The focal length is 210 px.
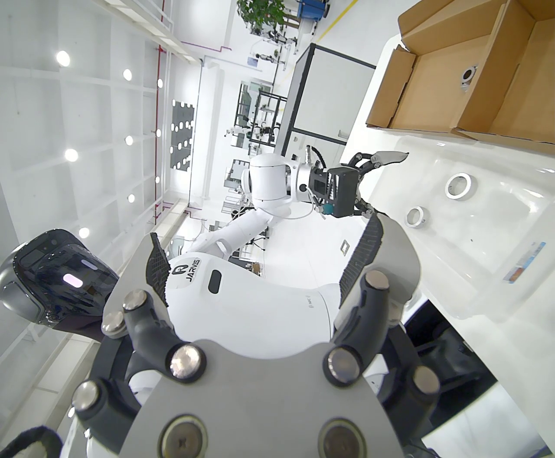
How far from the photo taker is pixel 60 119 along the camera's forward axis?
314.3cm

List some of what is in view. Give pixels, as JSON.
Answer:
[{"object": "larger ring", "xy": [457, 184]}, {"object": "smaller ring", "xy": [413, 216]}]

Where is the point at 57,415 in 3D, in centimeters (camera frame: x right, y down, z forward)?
(-332.2, 307.8, 294.0)

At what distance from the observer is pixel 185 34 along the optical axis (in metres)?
4.87

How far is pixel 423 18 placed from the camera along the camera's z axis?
0.48 m

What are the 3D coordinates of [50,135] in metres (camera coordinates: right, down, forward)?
(-3.331, -1.369, 3.044)

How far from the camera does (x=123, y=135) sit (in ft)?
14.93

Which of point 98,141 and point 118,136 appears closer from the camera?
point 98,141

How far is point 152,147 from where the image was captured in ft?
18.77

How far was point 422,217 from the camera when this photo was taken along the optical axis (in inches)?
16.42

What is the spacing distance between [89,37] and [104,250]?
13.137 feet

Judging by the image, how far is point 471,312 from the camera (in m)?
0.30

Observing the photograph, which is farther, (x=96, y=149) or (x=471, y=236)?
(x=96, y=149)

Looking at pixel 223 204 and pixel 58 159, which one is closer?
pixel 58 159

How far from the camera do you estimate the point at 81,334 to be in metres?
0.43

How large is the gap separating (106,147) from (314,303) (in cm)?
528.5

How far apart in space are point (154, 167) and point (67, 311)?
6465 mm

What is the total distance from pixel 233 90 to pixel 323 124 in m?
5.41
